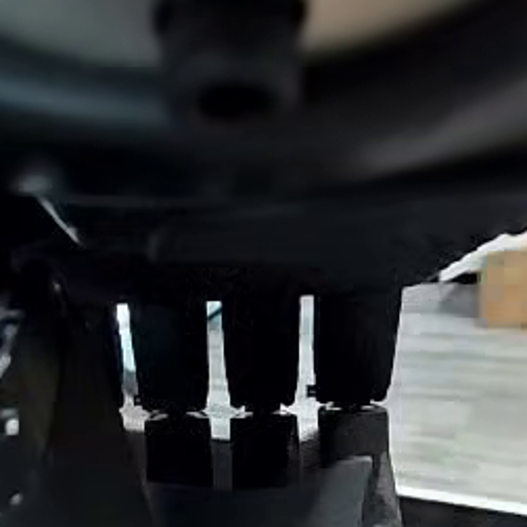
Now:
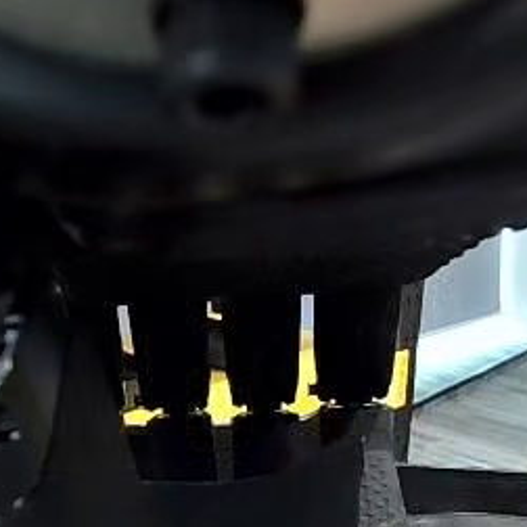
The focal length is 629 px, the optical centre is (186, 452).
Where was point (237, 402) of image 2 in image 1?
moved
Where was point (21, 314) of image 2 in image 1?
on the gripper
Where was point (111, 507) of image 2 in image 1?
on the gripper
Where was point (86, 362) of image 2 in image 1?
on the gripper
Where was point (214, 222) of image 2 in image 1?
on the gripper
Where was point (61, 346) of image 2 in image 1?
on the gripper
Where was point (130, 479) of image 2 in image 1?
on the gripper
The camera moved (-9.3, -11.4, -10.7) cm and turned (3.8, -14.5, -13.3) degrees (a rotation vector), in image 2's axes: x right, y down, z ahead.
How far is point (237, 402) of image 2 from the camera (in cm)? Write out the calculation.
Match in image 1: it moved, so can't triangulate
Estimated depth: about 13.0 cm
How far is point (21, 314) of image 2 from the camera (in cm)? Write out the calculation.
Match in image 1: it moves with the camera, so can't triangulate
Estimated depth: about 6.0 cm
